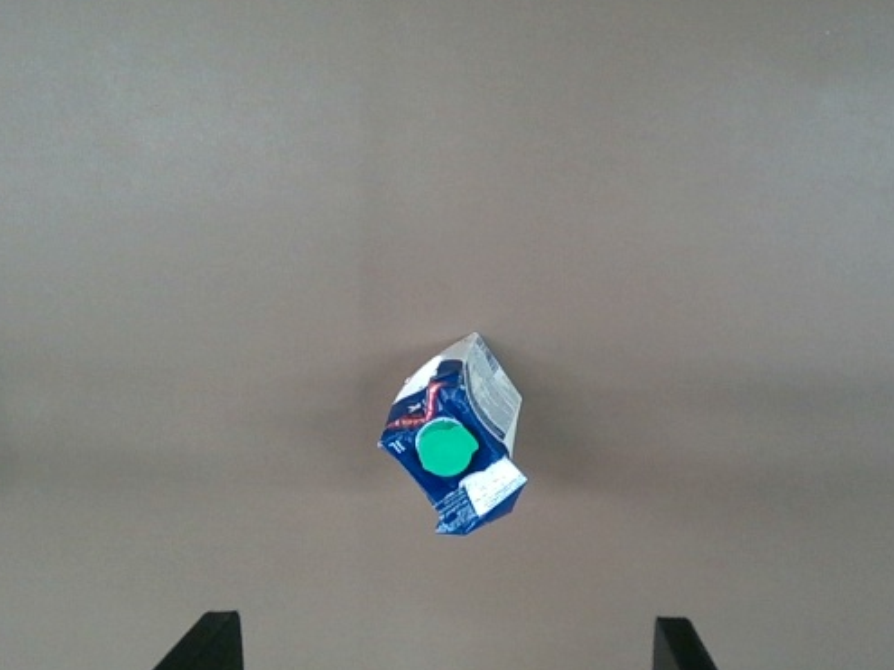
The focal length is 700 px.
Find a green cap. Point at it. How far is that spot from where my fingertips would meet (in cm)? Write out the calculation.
Where the fingertips would meet: pixel (455, 634), depth ≈ 16.4 cm
Green cap: pixel (447, 445), depth ≈ 39.2 cm
Ahead = object depth - fingertip depth = 39.2 - 16.4 = 22.8 cm
Right of the fingertips ≈ -2.0 cm
Down from the fingertips ≈ -2.3 cm
Straight-line distance = √(ahead² + right² + down²) = √(22.8² + (-2.0)² + (-2.3)²) = 23.0 cm
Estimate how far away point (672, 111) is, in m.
0.540
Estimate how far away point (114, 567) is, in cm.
63.2
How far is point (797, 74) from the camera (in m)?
0.533
